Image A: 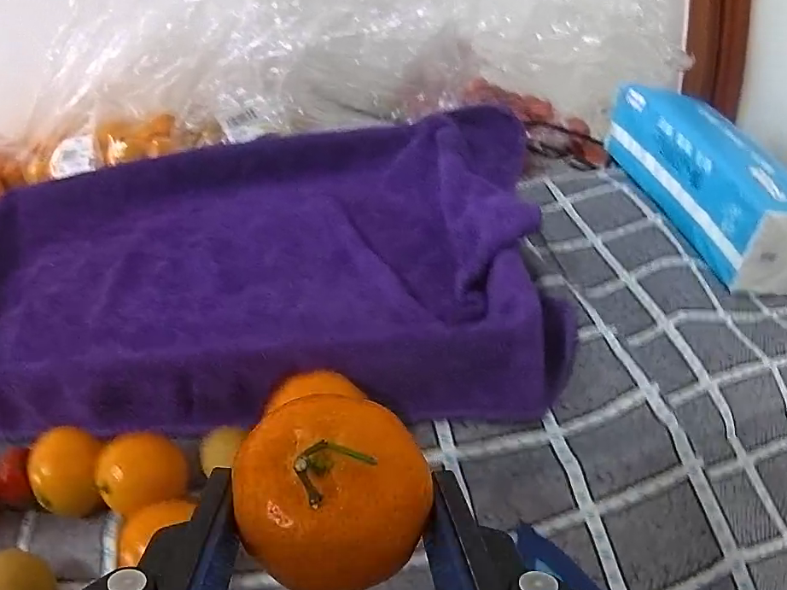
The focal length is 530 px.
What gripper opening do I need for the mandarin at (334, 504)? About 4.0 cm across.
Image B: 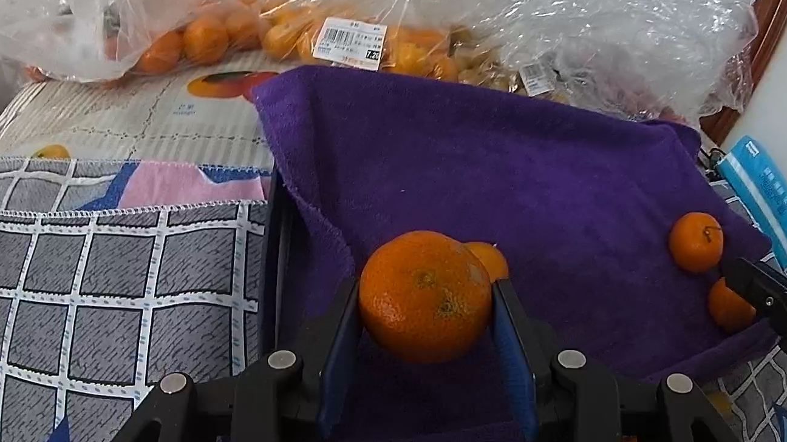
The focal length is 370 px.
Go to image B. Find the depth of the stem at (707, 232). 19.2 cm.
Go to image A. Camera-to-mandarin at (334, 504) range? About 9.4 cm.
